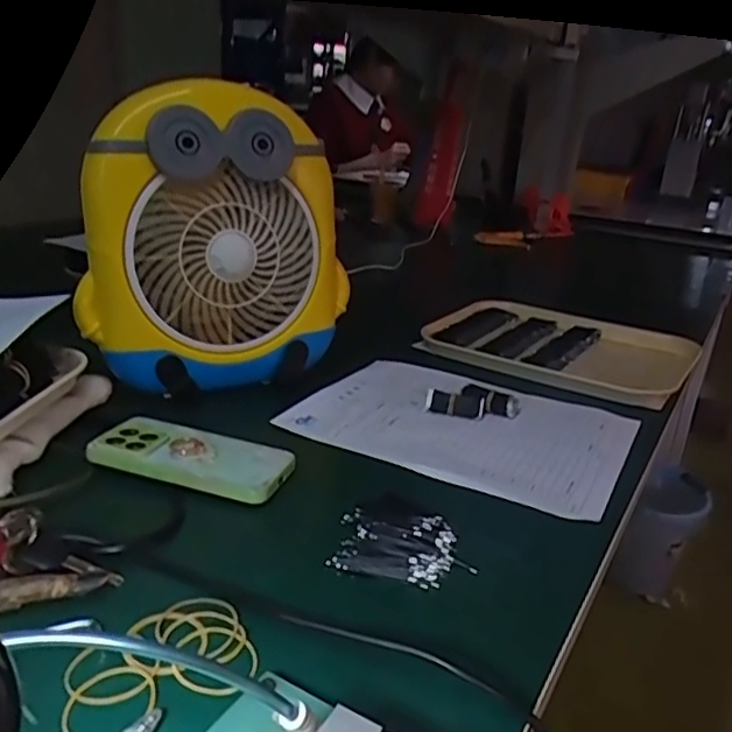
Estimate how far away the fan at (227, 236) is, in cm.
65.3
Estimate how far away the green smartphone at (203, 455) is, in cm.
53.6
